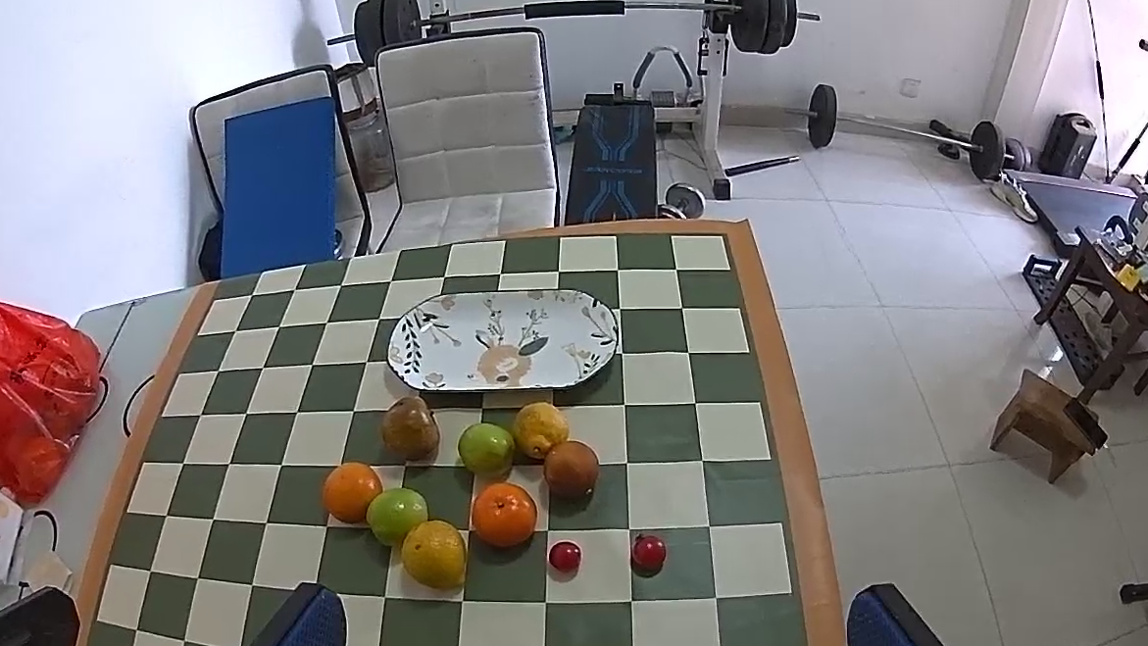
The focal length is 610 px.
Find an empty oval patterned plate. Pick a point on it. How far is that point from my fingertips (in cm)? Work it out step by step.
Where the fingertips would meet: pixel (599, 581), depth ~ 12.9 cm
Empty oval patterned plate: pixel (503, 339), depth ~ 72.8 cm
Ahead = object depth - fingertip depth = 72.8 - 12.9 = 59.9 cm
Right of the fingertips ~ -11.2 cm
Down from the fingertips ~ -12.8 cm
Straight-line distance = sqrt(ahead**2 + right**2 + down**2) = sqrt(59.9**2 + (-11.2)**2 + (-12.8)**2) = 62.3 cm
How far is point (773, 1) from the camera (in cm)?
158.7
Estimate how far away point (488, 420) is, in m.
0.668
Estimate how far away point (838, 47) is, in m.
2.132
